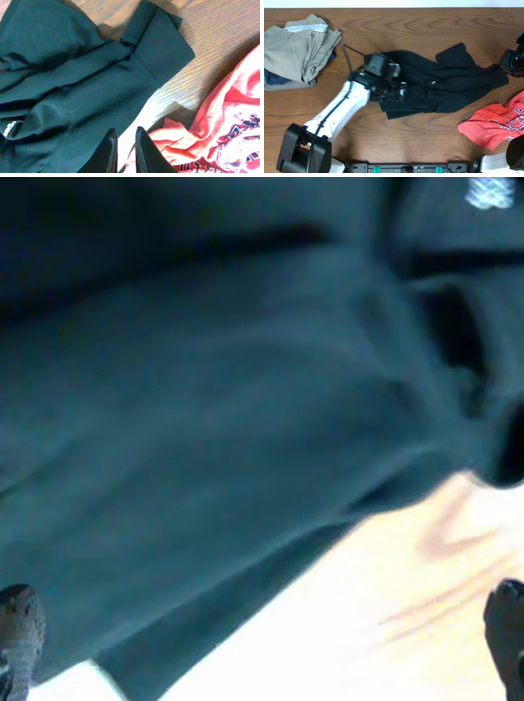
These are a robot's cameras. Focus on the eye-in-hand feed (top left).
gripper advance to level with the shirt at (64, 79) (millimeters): 175
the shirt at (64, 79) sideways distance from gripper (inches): 3.9 left
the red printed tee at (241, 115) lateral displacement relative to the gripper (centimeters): 17.9 right
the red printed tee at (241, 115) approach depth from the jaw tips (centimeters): 14.0
